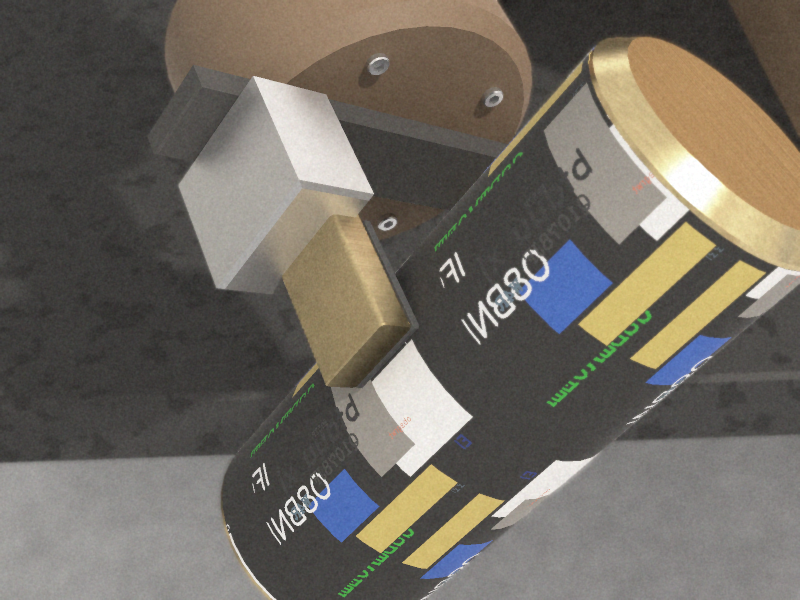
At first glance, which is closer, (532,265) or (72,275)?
(532,265)

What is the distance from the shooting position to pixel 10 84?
1.948 ft

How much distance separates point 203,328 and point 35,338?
0.197ft

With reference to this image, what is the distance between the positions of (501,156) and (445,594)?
3.857ft

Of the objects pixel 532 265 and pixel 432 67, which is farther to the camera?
pixel 432 67

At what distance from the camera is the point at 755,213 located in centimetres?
18.6

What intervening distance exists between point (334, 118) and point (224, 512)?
8.8 cm

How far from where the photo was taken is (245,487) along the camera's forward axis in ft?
0.834

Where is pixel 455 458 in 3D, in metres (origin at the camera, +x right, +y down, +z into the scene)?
(0.010, 0.029, 0.220)

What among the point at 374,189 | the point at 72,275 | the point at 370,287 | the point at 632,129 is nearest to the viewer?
the point at 632,129

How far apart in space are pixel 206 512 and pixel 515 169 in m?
1.303

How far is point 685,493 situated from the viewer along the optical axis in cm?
143.8

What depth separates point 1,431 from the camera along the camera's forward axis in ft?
1.343

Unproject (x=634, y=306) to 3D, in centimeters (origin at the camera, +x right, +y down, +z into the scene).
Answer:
(3.8, 0.1, 19.5)

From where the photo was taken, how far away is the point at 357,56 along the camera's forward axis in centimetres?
24.5

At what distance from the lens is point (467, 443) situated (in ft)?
0.713

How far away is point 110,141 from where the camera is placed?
54.2 cm

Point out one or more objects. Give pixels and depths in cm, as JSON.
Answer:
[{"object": "can", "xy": [529, 330], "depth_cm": 20.3}]
